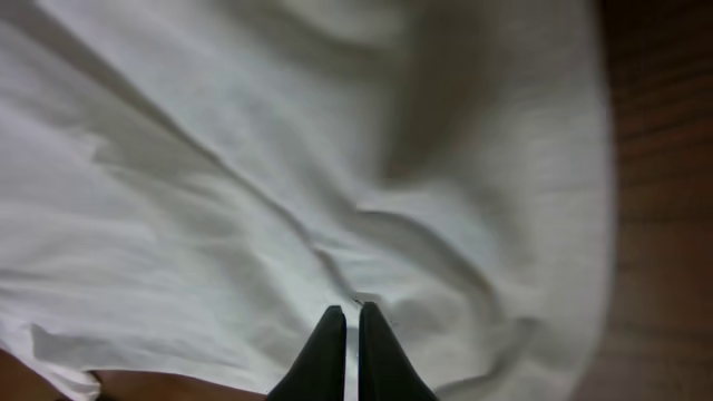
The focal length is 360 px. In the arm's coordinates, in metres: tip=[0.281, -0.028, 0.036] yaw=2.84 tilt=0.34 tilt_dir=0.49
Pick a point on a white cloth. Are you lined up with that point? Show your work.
White cloth: at (221, 221)
Where the gripper would land: (386, 213)
Offset right in the image ≈ -0.074 m
Offset up in the image ≈ -0.023 m
Image right, in the arm's axes = (cos(yaw), sin(yaw)) = (cos(2.84), sin(2.84)) = (-0.955, 0.297)
Image up, in the arm's axes = (-sin(yaw), cos(yaw)) = (-0.297, -0.955)
Move = offset right × image right + offset up × image up = -0.074 × (-0.955, 0.297) + (-0.023) × (-0.297, -0.955) = (0.078, 0.000) m
Goal = tip + move = (0.281, -0.028) + (0.078, 0.000) = (0.359, -0.028) m
Distance to move = √(0.078² + 0.000²) = 0.078 m
Lined up (within 0.02 m)? 0.078 ≥ 0.02, so no
